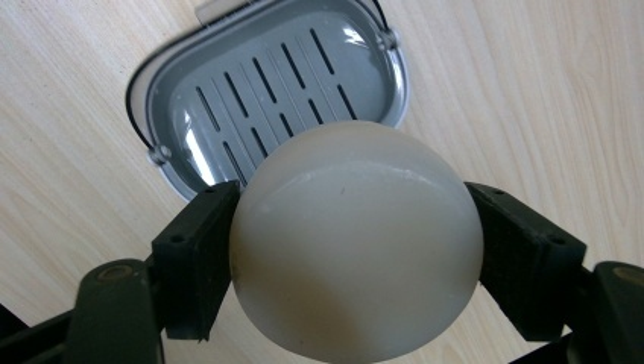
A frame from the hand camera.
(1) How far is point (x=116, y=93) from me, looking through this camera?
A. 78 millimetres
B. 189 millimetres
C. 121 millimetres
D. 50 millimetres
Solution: B.
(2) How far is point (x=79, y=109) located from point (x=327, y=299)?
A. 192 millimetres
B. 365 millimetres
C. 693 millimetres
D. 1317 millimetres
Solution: A.
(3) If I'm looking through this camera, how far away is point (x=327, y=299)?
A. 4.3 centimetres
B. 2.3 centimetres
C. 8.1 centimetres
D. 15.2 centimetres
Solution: C.
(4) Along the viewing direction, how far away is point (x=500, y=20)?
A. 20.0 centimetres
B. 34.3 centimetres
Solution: A.
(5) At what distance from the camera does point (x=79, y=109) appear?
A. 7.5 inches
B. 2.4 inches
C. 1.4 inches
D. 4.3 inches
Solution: A.
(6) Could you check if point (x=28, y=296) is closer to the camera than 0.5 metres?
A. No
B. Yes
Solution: B.
